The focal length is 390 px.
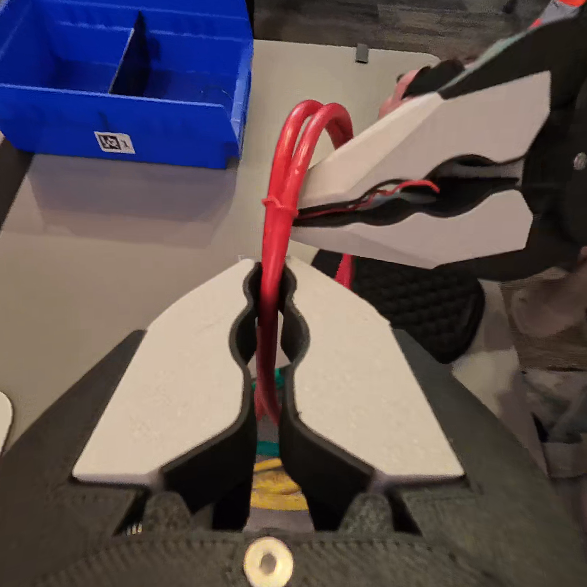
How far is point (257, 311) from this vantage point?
122 millimetres

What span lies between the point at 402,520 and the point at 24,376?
40.2cm

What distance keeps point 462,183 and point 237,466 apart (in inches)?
5.45

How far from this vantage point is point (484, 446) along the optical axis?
6.9 centimetres

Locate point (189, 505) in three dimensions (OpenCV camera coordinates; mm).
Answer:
(-19, 38, 68)

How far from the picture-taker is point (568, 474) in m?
0.356

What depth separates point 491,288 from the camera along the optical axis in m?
0.457

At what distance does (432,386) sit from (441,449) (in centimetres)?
1.5

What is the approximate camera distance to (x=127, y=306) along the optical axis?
15.60 inches

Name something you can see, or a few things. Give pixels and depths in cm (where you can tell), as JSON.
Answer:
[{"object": "blue divided bin", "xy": [108, 71]}, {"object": "grey table", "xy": [108, 232], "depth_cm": 43.4}, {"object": "bundled red ethernet cord", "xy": [282, 177]}]

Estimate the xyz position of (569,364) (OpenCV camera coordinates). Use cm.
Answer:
(85.4, 22.5, 127.1)

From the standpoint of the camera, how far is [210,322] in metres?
0.094

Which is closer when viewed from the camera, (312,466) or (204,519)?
(312,466)

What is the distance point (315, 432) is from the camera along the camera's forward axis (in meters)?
0.070

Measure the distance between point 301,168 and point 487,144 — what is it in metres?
0.067

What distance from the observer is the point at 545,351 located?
1.278 meters
